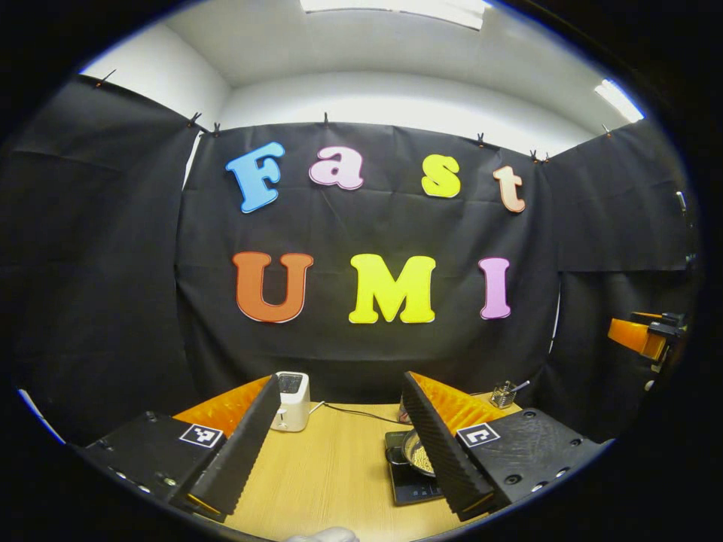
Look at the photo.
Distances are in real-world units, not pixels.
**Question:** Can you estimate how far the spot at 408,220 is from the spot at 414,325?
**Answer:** about 37.4 cm

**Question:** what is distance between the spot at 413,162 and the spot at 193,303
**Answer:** about 91.2 cm

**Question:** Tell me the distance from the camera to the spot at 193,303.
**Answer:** about 65.7 cm

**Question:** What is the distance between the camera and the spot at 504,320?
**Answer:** about 77.3 cm

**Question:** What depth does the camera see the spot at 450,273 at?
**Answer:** about 73.8 cm

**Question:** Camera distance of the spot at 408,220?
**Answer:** about 72.3 cm

